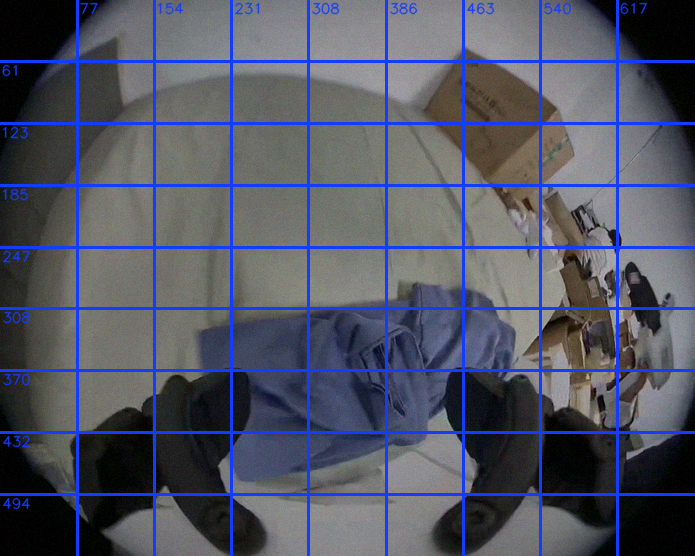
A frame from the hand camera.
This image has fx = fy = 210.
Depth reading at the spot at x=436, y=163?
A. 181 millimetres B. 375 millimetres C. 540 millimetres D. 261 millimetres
C
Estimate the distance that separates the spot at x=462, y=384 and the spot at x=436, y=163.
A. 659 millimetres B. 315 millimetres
A
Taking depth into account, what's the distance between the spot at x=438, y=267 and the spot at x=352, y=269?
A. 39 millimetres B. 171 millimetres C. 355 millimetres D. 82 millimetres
B
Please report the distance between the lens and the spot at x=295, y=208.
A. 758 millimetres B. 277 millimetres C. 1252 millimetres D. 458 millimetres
B
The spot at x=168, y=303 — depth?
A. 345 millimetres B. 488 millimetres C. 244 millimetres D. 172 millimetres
D
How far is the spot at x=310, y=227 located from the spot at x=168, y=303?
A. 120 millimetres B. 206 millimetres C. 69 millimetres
B
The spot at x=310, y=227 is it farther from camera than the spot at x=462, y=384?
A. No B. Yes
B
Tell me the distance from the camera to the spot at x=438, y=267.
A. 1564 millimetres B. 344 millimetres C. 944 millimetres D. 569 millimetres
B
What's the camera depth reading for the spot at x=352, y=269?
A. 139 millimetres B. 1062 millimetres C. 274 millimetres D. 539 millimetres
C
